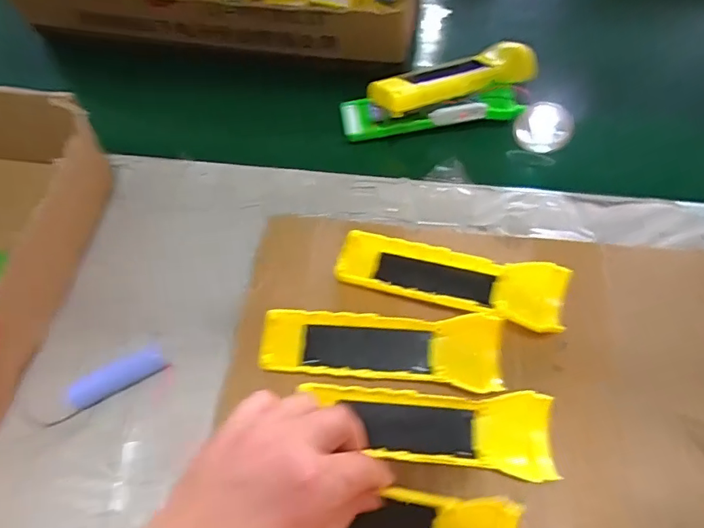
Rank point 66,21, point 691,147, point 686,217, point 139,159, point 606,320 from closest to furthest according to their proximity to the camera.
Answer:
point 606,320, point 686,217, point 139,159, point 66,21, point 691,147

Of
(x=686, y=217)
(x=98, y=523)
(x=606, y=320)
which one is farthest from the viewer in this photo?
(x=686, y=217)

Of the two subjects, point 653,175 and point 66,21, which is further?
point 653,175

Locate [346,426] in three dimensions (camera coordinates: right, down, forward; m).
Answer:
(-0.003, 0.091, 0.275)

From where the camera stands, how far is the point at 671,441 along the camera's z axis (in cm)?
31.9

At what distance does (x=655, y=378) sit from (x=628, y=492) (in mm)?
79

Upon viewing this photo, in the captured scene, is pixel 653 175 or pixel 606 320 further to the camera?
pixel 653 175

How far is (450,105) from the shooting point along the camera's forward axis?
1.448 ft

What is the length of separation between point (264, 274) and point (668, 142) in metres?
1.616

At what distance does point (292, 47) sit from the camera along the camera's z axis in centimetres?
48.2

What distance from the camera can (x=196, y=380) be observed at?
13.79 inches

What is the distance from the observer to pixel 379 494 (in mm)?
288

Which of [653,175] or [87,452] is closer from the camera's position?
[87,452]

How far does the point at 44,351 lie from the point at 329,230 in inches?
9.07

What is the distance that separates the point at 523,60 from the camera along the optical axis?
469 millimetres

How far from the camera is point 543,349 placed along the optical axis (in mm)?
353

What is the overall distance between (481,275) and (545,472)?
0.140 meters

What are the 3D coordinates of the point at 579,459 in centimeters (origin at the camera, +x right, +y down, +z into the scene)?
(14.7, 12.7, 31.9)

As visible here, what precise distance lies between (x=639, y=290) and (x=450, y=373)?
6.35 inches

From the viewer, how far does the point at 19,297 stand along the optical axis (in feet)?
1.116

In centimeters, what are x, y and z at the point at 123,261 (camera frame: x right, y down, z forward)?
(-18.3, -0.2, 39.4)

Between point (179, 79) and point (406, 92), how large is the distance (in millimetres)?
309

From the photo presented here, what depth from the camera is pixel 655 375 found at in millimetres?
338
